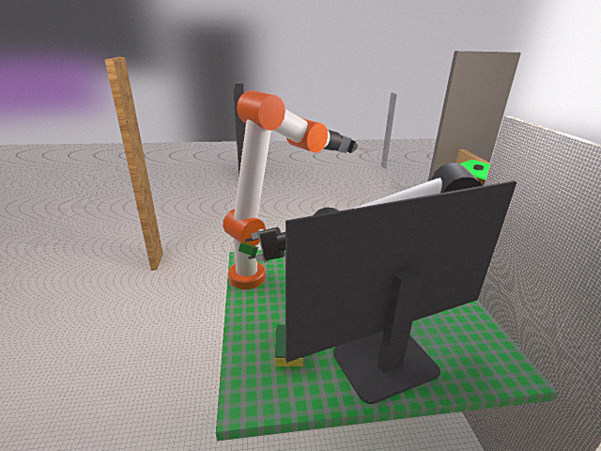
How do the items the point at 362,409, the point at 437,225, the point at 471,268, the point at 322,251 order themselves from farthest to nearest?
the point at 471,268
the point at 362,409
the point at 437,225
the point at 322,251

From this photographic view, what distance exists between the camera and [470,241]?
30.68 inches

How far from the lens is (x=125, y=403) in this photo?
1537 millimetres

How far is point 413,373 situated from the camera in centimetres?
83.2

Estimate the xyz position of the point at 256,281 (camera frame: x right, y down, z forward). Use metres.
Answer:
(-0.136, 0.174, 1.103)

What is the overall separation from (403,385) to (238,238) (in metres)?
0.566

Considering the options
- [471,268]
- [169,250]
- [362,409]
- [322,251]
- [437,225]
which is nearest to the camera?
[322,251]

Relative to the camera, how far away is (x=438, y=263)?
769mm

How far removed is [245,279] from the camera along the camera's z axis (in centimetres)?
109.5

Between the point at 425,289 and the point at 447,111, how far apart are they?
2049 millimetres

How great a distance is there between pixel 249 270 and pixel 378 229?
0.557 metres

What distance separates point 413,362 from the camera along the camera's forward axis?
86.1 cm

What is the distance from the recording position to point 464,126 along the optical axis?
2.528m

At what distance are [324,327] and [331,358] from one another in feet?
0.678

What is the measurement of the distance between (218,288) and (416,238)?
1.747m

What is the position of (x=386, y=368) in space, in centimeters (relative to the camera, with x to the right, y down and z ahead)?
(20.1, 33.5, 82.8)

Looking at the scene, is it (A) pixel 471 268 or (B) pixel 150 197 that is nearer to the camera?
(A) pixel 471 268

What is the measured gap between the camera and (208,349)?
1.811 meters

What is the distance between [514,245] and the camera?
3.878ft

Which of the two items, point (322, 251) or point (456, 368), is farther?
point (456, 368)

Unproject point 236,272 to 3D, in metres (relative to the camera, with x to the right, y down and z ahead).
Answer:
(-0.204, 0.151, 1.124)

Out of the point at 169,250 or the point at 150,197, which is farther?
the point at 169,250

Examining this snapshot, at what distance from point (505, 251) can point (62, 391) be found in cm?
192.4
